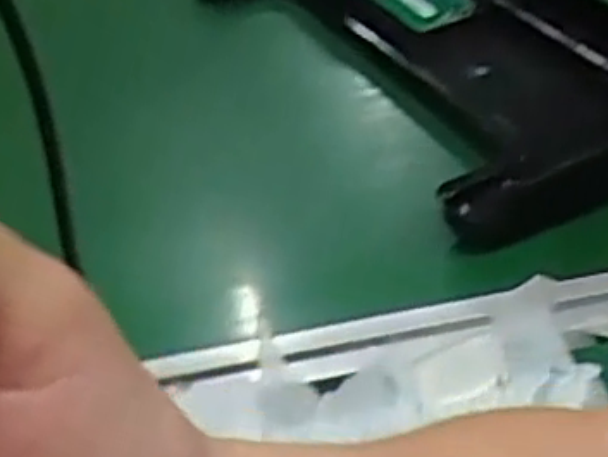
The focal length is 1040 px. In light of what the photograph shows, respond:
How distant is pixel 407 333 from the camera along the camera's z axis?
0.540 meters

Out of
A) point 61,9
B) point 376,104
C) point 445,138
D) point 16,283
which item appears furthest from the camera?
point 61,9

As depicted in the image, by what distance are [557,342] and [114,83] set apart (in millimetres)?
575

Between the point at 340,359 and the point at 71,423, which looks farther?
the point at 340,359

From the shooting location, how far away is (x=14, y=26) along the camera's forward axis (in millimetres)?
396

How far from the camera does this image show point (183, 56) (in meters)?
0.903

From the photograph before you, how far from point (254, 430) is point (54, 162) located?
154 millimetres

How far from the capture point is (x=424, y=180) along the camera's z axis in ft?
2.353

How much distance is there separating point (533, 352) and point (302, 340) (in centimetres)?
12.1

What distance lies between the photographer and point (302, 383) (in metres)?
0.527

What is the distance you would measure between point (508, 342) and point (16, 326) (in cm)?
39.7

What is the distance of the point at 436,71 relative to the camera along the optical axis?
748mm

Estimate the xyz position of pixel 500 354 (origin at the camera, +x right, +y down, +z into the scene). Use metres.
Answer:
(0.097, 0.062, 0.506)

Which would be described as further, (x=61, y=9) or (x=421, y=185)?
(x=61, y=9)

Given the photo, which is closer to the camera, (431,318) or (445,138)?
(431,318)

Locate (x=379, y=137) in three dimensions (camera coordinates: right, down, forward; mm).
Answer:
(57, -68, 783)

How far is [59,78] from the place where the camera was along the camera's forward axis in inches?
38.86

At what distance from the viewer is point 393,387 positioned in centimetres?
49.7

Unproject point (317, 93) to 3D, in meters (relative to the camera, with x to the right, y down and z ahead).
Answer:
(0.012, -0.105, 0.826)

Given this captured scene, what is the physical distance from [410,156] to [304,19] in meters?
0.165

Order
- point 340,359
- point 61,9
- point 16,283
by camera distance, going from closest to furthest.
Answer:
1. point 16,283
2. point 340,359
3. point 61,9

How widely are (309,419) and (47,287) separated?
350 mm

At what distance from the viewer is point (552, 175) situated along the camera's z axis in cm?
58.2
